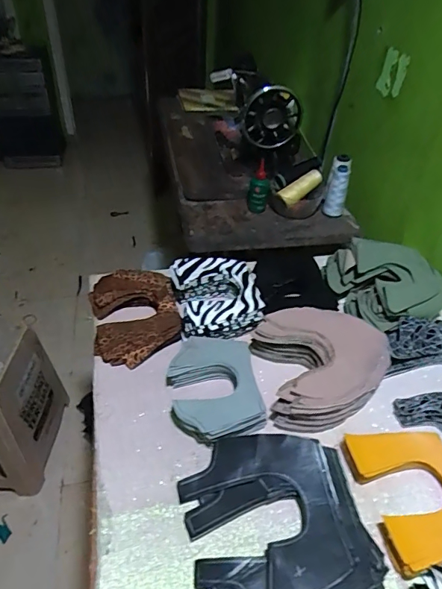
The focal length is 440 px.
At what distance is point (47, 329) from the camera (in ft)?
5.376

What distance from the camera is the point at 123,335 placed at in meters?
0.687

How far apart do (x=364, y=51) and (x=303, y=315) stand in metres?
0.605

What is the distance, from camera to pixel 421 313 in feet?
2.288

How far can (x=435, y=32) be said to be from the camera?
29.57 inches

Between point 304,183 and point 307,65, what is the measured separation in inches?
17.42

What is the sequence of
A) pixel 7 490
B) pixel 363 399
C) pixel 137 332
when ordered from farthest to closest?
pixel 7 490 → pixel 137 332 → pixel 363 399

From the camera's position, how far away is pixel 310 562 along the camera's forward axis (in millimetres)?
458

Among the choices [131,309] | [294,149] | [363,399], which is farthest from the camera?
[294,149]

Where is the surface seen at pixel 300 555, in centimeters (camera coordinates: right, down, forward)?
(8.3, 27.2, 46.3)

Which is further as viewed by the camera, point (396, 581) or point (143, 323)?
point (143, 323)

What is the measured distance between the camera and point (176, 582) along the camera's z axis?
1.524ft

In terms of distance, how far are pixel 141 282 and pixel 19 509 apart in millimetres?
828

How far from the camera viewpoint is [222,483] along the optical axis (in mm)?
530

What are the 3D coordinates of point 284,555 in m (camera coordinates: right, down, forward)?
(0.066, 0.272, 0.464)

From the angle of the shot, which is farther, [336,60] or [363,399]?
[336,60]

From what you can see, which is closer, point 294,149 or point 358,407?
point 358,407

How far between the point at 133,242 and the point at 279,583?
5.809 ft

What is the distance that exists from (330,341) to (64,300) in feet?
4.526

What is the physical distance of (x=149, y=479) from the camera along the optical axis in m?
0.546

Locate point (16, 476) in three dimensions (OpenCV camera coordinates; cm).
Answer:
(-54.5, 48.5, 118.6)

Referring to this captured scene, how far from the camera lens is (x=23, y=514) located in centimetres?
117.1

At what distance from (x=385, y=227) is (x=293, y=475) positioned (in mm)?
589
